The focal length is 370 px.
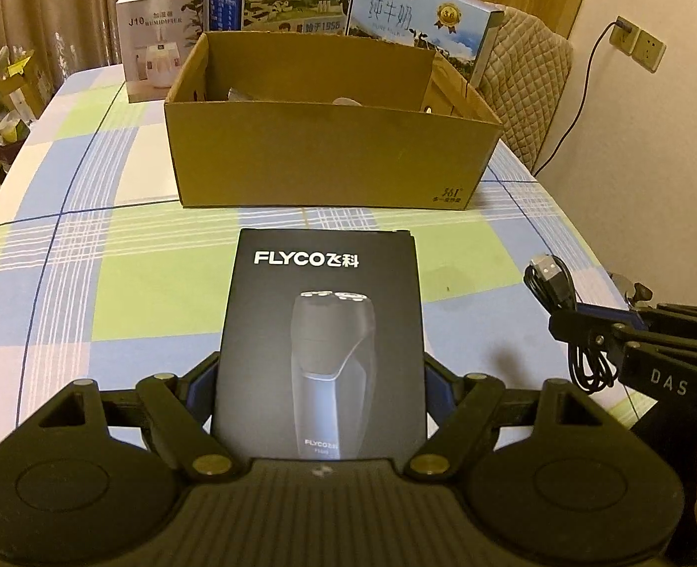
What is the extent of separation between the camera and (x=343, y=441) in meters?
0.11

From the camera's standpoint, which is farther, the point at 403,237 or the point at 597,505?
the point at 403,237

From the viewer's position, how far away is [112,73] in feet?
1.71

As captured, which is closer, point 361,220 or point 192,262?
point 192,262

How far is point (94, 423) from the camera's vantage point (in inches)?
2.49

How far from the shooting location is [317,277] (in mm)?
142

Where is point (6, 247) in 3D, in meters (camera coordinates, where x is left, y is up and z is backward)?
(0.382, 0.036, -0.281)

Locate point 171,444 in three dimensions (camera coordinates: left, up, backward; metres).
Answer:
(0.035, -0.033, -0.064)

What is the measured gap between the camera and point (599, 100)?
2.414 feet

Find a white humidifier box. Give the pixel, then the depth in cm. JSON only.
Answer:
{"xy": [160, 48], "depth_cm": 40.8}

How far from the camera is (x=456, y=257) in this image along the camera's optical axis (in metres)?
0.38

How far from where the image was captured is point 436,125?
32.4cm

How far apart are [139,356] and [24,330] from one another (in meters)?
0.13

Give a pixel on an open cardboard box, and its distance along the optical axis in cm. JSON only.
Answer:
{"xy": [327, 162], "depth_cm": 34.3}

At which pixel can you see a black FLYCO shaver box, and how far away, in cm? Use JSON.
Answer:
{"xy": [322, 346], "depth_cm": 12.9}

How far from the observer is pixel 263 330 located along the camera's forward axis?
0.13 meters

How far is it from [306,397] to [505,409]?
6.4 centimetres

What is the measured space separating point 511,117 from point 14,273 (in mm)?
1088

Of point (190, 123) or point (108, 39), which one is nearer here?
point (190, 123)

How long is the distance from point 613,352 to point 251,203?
34.6cm
